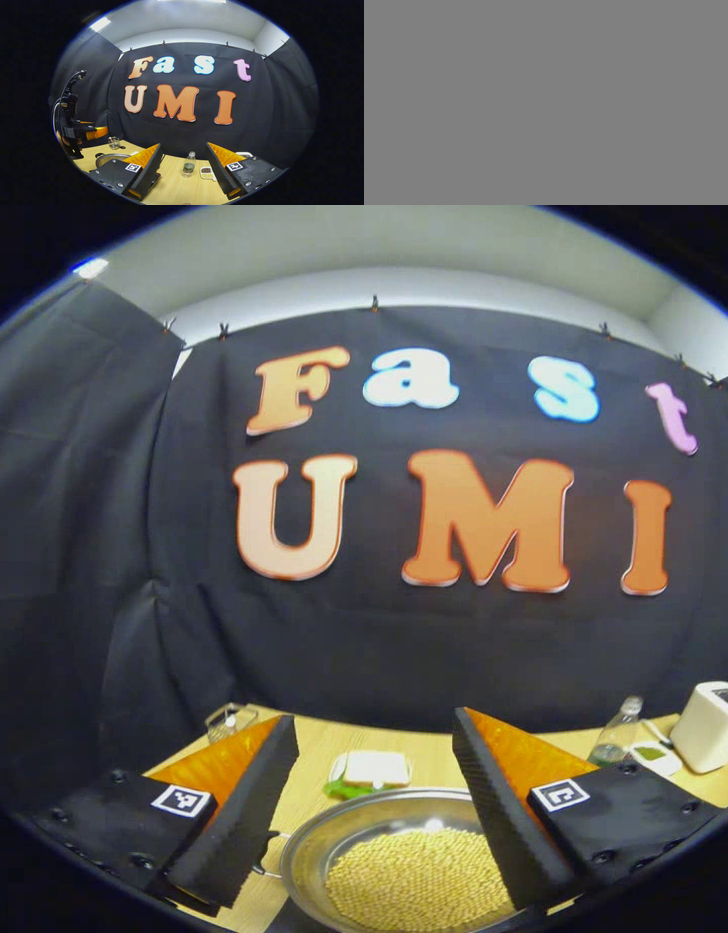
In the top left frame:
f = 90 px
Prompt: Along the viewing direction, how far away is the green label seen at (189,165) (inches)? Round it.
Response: 17 inches

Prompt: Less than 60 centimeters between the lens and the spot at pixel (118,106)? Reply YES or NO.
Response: NO

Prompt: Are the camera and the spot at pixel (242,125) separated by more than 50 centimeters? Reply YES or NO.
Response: YES

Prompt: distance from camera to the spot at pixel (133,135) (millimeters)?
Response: 878 millimeters

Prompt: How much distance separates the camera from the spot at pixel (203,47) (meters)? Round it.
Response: 0.77 meters

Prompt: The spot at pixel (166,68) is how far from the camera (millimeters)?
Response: 835 millimeters

